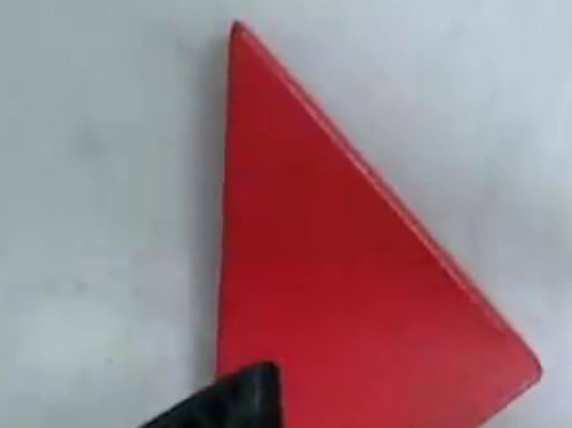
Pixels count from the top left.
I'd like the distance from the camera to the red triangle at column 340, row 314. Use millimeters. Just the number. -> 143
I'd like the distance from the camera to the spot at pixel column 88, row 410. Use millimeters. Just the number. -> 160
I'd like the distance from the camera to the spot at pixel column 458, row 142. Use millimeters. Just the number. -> 144
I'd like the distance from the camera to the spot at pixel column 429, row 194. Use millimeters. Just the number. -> 146
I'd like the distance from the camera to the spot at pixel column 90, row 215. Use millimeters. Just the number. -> 153
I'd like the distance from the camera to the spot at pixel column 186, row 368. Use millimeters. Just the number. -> 156
